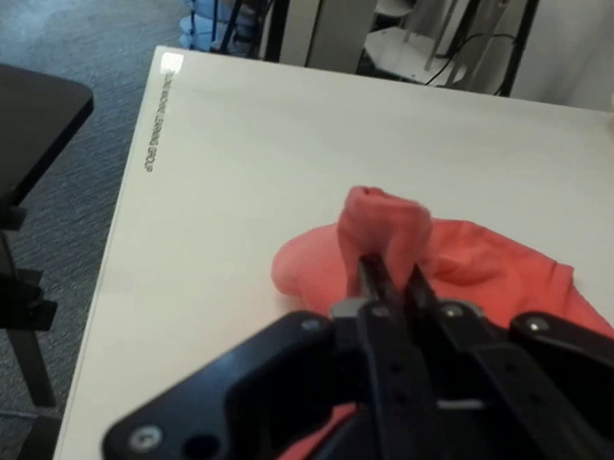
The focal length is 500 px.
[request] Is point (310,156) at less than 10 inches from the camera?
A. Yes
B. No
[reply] B. No
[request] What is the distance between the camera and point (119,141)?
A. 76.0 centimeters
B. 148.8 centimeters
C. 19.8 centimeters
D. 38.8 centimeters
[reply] B. 148.8 centimeters
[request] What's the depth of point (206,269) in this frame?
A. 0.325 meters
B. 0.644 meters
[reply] A. 0.325 meters
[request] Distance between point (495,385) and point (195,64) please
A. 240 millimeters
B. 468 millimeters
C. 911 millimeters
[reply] B. 468 millimeters
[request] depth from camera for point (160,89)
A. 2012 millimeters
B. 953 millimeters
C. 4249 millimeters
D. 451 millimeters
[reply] D. 451 millimeters
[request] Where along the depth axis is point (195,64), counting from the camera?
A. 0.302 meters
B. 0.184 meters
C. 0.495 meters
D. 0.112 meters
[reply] C. 0.495 meters
